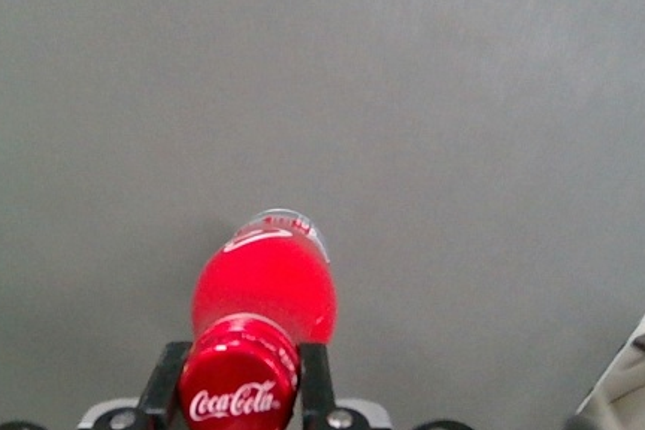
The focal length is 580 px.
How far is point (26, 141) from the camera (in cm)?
41.8
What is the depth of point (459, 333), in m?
0.420
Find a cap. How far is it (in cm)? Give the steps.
Location: (239, 376)
Endpoints: (186, 365), (293, 401)
Apparent span = √((293 − 186)² + (401 − 365)²) = 113 px
Actual span ≈ 2.5 cm
Distance from the camera = focal length × actual span ÷ apparent span = 580 × 2.5 ÷ 113 = 12.8 cm
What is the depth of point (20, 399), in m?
0.439
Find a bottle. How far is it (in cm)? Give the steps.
Location: (265, 296)
Endpoints: (192, 320), (326, 342)
Apparent span = √((326 − 192)² + (342 − 320)²) = 136 px
Actual span ≈ 4.1 cm
Distance from the camera = focal length × actual span ÷ apparent span = 580 × 4.1 ÷ 136 = 17.5 cm
